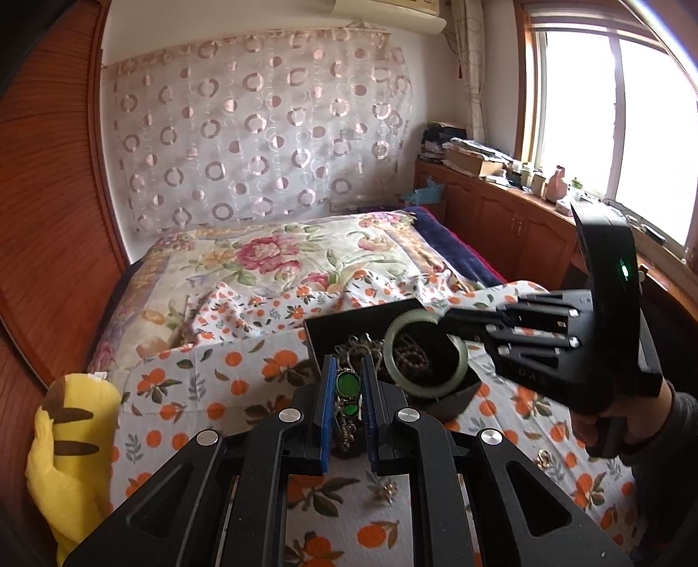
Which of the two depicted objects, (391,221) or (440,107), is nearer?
(391,221)

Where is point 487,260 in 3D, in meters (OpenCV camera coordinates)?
(0.903, -0.237, 1.578)

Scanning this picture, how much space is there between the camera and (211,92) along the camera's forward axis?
1256 millimetres

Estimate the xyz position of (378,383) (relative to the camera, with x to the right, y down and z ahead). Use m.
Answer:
(0.011, 0.033, 0.099)

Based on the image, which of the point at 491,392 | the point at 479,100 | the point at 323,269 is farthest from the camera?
the point at 479,100

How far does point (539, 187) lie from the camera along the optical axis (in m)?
1.272

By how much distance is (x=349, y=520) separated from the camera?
0.516 feet

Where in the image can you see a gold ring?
(543, 457)

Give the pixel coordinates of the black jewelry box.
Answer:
[345,327]

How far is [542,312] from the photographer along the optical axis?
169 mm

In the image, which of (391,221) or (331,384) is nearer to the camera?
(331,384)

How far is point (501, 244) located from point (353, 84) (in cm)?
153.1

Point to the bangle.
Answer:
[425,391]

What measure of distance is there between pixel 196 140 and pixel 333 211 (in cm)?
123.0

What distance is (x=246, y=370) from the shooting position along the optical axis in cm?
27.8

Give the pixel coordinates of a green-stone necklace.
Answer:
(348,385)

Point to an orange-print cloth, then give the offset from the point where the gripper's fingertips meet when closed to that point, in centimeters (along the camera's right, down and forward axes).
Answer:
(210, 393), offset (-14.9, 6.9, 11.9)

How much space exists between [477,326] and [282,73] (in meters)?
2.035

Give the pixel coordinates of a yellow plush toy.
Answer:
[70,445]

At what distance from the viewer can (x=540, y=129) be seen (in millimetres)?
1286

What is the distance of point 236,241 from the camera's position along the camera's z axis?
115.5 centimetres

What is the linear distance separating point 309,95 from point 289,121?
0.834ft

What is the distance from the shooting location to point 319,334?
0.273 meters
